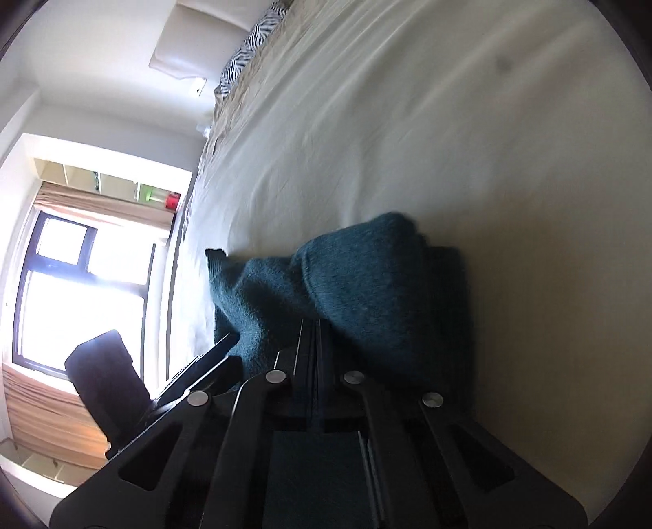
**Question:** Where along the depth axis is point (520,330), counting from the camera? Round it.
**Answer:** 8 cm

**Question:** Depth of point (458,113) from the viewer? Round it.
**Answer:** 12 cm

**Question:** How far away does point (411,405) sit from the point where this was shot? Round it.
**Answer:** 8 cm

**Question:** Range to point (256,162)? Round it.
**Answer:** 37 cm

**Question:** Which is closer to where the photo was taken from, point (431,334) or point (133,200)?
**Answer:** point (431,334)

